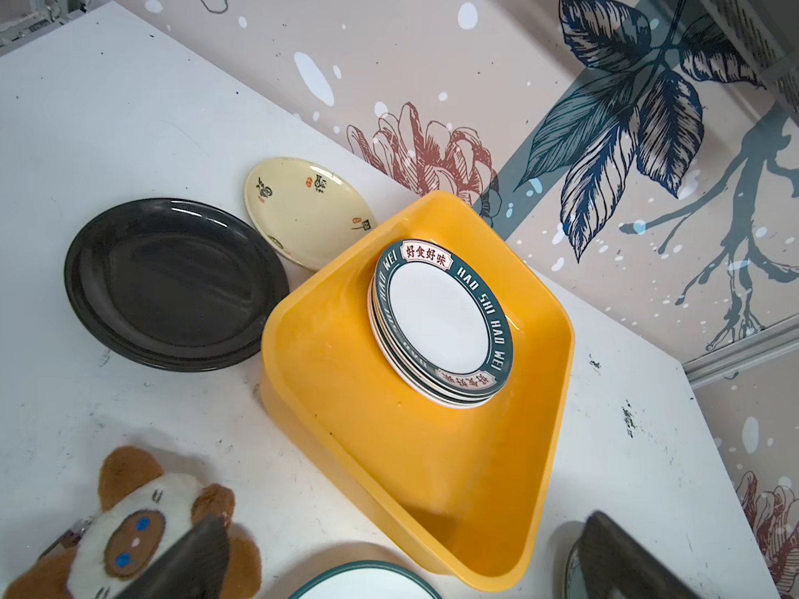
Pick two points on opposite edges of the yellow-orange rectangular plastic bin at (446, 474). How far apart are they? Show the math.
Real size ≈ 25.1 cm
Opposite edges: (325, 266), (545, 493)
Apparent size = √((545 - 325)² + (493 - 266)²) = 316 px
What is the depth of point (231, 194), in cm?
37.4
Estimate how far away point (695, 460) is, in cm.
63.3
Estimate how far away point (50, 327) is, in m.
0.241
